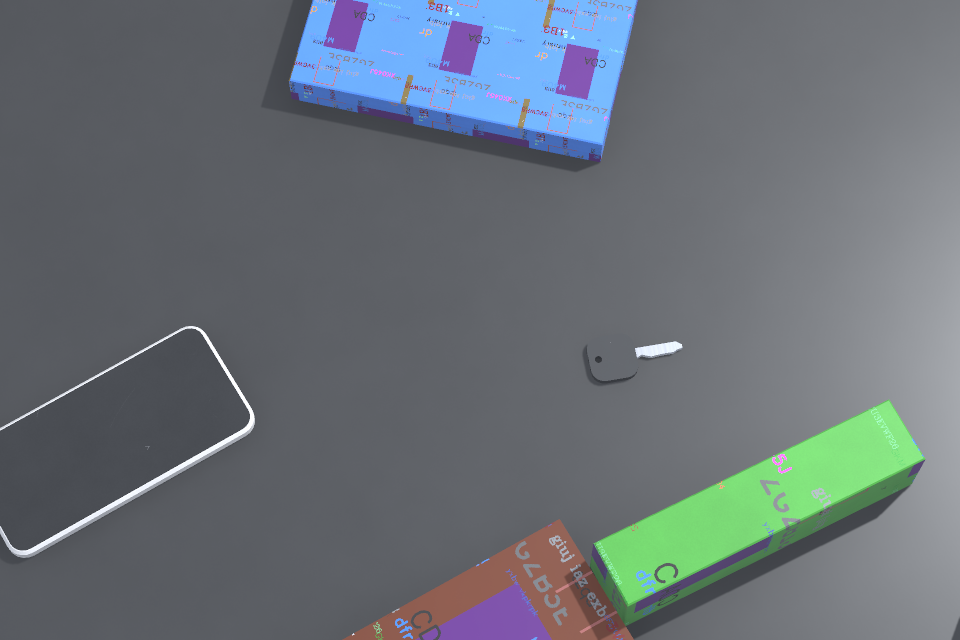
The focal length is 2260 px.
(1) Depth estimate for the key at pixel (621, 356), please.
Solution: Approx. 124 cm.
(2) What distance separates the box at pixel (756, 512) from the camera?
Solution: Approx. 117 cm.
(3) Say how far pixel (257, 383) is from the key at pixel (621, 356).
Solution: Approx. 20 cm.
